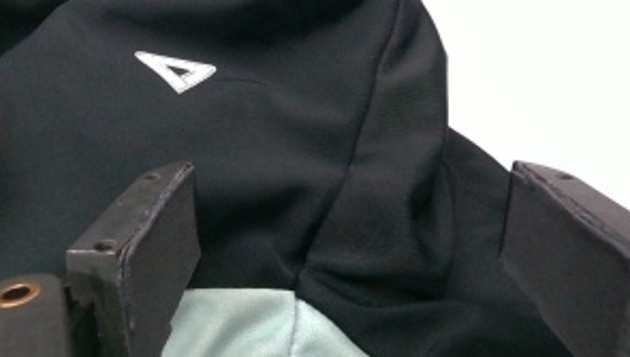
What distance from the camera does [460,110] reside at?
17.1 cm

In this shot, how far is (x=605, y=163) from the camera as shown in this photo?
0.155m

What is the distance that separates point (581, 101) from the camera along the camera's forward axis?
0.169 m

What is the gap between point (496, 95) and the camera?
17.2cm

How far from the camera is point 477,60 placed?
182 mm

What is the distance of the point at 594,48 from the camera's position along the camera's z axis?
0.598ft

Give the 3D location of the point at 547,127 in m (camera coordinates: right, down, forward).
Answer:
(0.082, -0.018, 0.163)

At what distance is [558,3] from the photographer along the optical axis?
0.197 meters

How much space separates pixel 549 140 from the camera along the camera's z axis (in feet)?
0.526

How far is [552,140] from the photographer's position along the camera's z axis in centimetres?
16.0
